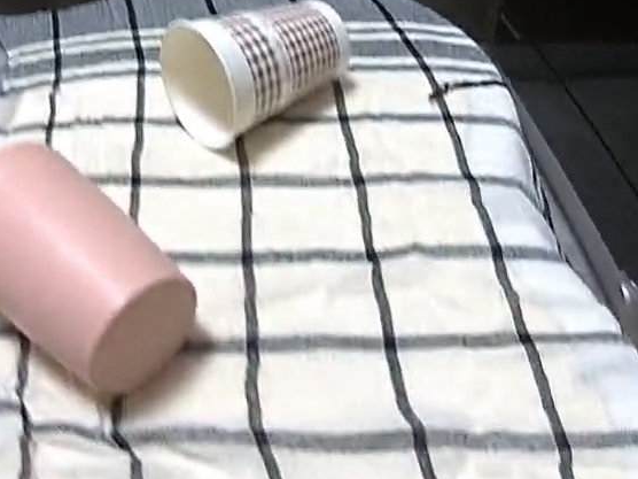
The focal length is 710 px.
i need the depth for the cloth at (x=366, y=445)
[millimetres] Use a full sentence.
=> The range from the camera to the cloth at (x=366, y=445) is 276 mm.
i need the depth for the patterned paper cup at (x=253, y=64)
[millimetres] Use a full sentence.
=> The range from the camera to the patterned paper cup at (x=253, y=64) is 348 mm.
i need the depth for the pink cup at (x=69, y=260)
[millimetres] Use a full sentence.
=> The range from the camera to the pink cup at (x=69, y=260) is 263 mm.
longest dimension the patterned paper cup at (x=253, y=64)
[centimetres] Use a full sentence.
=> Judging from the image, the patterned paper cup at (x=253, y=64) is about 10.8 cm long.
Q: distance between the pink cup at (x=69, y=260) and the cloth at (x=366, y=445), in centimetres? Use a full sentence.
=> The segment joining the pink cup at (x=69, y=260) and the cloth at (x=366, y=445) has a length of 13.7 cm.
